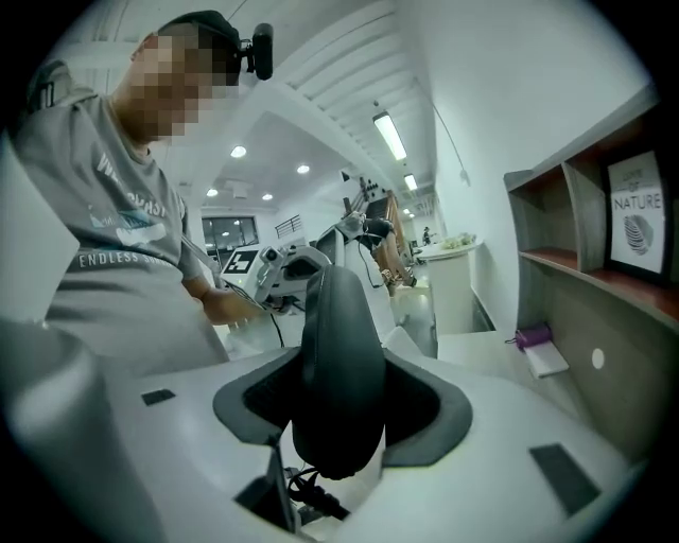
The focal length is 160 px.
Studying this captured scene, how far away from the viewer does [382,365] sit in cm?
8.6

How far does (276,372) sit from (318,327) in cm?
3.5

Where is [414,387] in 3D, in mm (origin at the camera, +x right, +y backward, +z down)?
(37, -65, 57)

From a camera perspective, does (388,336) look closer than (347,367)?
No

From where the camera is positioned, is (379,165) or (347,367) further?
(379,165)

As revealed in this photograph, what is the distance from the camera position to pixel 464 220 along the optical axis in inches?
61.67

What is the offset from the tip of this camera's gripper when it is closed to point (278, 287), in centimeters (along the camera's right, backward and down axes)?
(-8.1, -11.6, -3.1)

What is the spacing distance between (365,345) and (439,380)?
4.4cm

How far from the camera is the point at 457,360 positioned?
462 mm

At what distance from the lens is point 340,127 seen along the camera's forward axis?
1690 millimetres

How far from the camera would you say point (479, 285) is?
1380mm

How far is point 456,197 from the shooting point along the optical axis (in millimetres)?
1636

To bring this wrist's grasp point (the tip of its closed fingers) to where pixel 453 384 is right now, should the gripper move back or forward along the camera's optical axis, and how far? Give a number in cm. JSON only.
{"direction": "back", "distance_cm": 5.2}

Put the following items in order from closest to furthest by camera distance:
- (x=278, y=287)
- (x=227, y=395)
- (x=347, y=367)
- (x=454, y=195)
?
(x=227, y=395), (x=347, y=367), (x=278, y=287), (x=454, y=195)

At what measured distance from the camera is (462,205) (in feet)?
4.890

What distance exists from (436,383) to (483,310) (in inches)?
73.31

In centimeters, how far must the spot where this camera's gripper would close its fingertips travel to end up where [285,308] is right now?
16.3

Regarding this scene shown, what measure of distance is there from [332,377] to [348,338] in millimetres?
23

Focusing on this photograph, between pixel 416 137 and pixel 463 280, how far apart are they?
2635 millimetres

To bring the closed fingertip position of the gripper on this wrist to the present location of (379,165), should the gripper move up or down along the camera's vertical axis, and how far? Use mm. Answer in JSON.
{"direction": "up", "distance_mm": 2317}

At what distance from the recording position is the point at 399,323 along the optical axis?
1.889m

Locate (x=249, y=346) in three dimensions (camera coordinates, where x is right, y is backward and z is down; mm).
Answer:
(-1382, -2151, 1130)

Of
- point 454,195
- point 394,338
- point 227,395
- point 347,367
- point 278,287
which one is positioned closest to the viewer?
point 227,395

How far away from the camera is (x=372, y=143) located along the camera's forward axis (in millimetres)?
2206

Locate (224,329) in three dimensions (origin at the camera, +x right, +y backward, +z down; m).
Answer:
(-2.082, -2.442, 1.020)

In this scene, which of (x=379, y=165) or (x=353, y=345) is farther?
(x=379, y=165)
